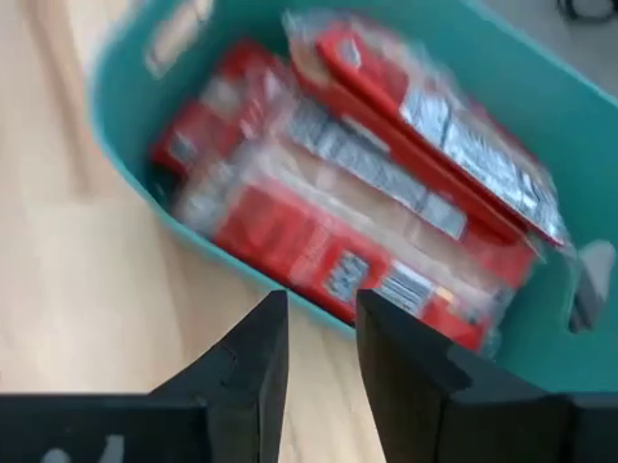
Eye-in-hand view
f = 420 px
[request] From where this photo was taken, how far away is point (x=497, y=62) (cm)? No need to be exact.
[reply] 24
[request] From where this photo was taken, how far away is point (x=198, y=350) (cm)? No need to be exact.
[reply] 25
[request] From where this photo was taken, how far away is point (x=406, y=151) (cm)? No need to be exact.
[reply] 20
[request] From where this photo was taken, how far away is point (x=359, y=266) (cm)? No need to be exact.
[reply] 21
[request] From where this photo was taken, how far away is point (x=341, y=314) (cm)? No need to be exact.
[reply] 21
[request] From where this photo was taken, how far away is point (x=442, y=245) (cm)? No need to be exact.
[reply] 22
